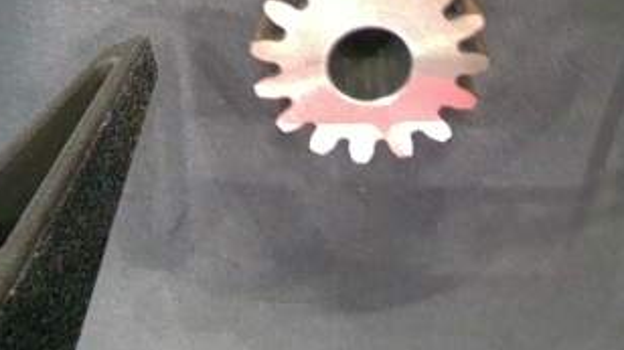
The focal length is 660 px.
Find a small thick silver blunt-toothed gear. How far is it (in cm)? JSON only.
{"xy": [367, 43], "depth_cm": 12.4}
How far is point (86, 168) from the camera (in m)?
0.091
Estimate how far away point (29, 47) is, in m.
0.138
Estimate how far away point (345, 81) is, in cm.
12.1
